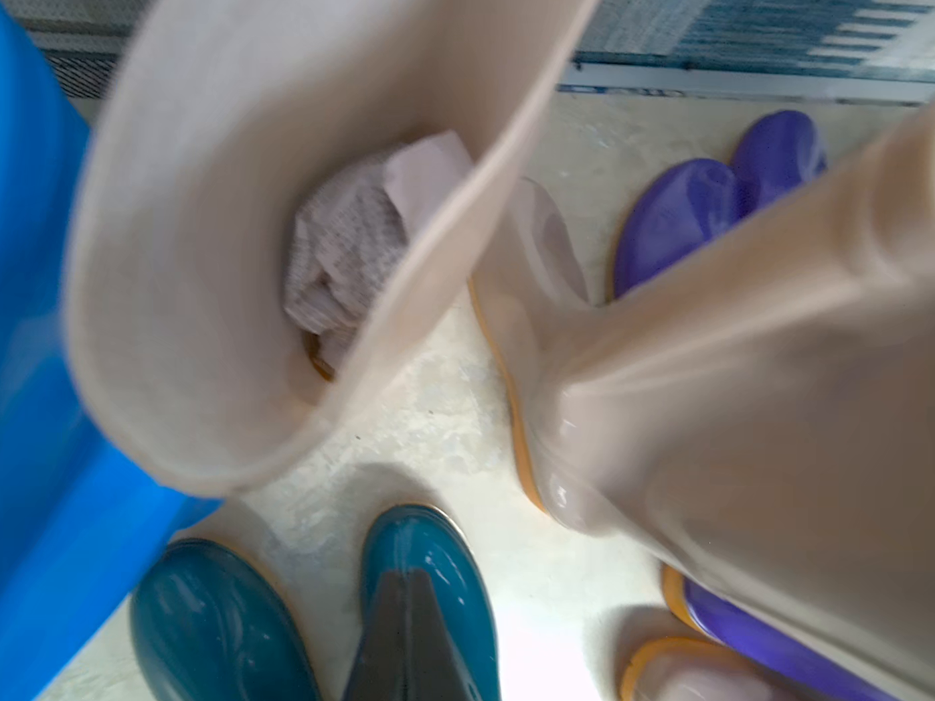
Question: How far do I need to slide sideways to line up with the blue boot at 224,663 in millimetres? Tell me briefly.
Answer: That's 105 millimetres left.

Question: if the hand moves 100 millimetres straight ahead, does it still fall short of the blue boot at 224,663
Yes or no?
Answer: No.

Question: My hand camera: how far up or down to the blue boot at 224,663 from my aim in millimetres? Tell me briefly.
Answer: Move 178 millimetres down.

